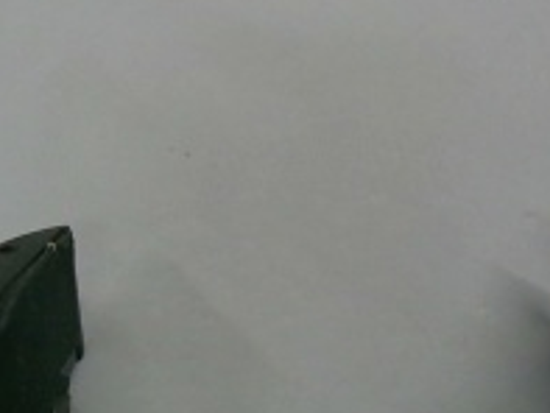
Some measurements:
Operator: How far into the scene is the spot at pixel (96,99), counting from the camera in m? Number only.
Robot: 0.136
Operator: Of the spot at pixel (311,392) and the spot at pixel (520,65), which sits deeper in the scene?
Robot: spot at pixel (520,65)
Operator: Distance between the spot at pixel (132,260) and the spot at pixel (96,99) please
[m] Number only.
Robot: 0.041
